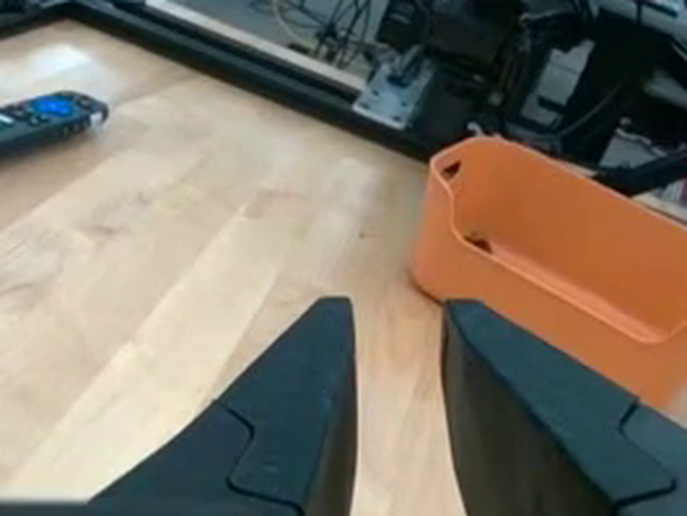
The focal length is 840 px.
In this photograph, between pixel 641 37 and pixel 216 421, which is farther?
pixel 641 37

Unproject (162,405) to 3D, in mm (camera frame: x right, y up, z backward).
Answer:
(-80, -64, -372)

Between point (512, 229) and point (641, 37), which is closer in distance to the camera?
point (512, 229)

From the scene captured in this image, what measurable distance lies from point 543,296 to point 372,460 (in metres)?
0.161

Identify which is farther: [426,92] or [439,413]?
[426,92]

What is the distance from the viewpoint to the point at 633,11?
1.248m

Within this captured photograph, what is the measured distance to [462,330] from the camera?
3.83 inches

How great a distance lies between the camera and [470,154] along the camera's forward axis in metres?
0.589

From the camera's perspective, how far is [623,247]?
602 mm

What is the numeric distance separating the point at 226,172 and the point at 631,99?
0.872 m

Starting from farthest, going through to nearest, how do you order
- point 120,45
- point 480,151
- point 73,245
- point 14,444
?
point 120,45 > point 480,151 > point 73,245 > point 14,444

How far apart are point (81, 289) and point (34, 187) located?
10.0cm

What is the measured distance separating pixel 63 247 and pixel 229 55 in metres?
0.392

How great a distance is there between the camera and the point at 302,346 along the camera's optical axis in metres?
0.091

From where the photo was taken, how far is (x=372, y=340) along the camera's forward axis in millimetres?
473

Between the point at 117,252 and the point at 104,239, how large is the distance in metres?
0.014

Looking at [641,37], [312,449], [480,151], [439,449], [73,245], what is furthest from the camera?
[641,37]

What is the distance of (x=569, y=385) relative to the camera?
0.081 meters

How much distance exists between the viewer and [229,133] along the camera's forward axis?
654mm

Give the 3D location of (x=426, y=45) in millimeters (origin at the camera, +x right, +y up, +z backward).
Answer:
(72, 186, -724)

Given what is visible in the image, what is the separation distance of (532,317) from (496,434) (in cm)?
42.8

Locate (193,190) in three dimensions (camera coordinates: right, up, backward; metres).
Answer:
(-0.100, 0.045, -0.553)

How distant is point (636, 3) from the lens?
1269mm
